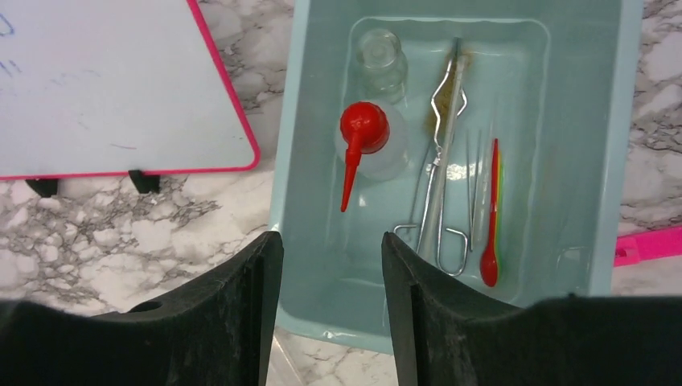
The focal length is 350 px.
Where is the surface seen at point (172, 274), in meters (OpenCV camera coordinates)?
(-0.207, 0.097, 0.422)

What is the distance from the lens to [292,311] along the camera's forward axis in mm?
242

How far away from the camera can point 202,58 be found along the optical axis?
283mm

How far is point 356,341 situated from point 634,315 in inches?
8.42

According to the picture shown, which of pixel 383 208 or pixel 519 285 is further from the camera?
pixel 383 208

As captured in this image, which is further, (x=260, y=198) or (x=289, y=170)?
(x=260, y=198)

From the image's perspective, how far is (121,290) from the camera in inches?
17.16

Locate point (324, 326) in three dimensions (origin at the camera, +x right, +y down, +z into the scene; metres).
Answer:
(-0.012, 0.088, 0.233)

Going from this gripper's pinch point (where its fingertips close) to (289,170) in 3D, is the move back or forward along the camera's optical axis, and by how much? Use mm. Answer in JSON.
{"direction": "forward", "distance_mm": 92}

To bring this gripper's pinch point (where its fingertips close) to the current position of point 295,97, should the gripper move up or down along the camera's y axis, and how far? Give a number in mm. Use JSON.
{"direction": "up", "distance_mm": 86}

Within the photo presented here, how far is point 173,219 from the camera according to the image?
16.65 inches

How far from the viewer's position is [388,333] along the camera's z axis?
0.232 m

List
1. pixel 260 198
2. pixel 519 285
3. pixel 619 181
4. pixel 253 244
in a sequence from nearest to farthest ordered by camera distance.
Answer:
pixel 253 244
pixel 619 181
pixel 519 285
pixel 260 198

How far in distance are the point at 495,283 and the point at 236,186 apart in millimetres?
297

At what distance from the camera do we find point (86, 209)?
1.474 ft

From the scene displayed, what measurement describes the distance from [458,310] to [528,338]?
0.032 meters

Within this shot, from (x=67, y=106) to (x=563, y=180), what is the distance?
45.2 cm

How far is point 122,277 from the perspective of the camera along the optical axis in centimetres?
43.6

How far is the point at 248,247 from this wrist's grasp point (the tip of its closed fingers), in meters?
0.038

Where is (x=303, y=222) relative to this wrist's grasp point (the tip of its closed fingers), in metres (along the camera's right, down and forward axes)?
(-0.026, 0.003, 0.127)

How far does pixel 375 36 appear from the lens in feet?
0.939

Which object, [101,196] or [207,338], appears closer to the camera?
[207,338]

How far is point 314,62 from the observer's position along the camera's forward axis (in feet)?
0.857

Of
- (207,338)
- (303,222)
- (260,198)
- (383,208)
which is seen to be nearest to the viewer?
(207,338)

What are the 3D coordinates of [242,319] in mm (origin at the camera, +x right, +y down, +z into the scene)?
(-26, 33, 91)

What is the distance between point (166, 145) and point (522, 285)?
1.233ft

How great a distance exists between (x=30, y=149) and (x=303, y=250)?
0.361 m
